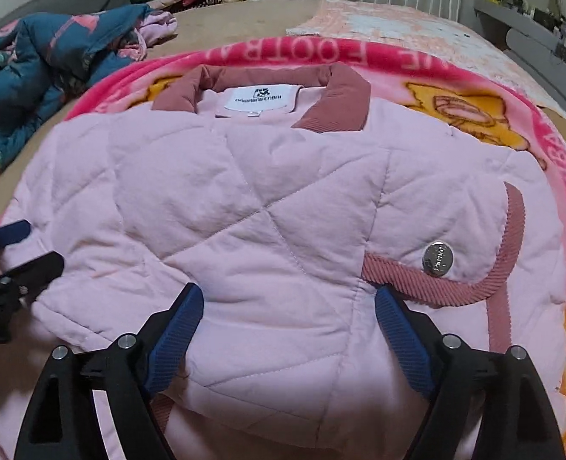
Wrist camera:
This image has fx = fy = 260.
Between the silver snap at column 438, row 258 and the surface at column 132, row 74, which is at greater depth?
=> the surface at column 132, row 74
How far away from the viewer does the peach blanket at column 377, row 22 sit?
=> 0.576 metres
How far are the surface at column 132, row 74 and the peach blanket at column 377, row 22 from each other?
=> 0.706 metres
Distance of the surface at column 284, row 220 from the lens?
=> 0.104 metres
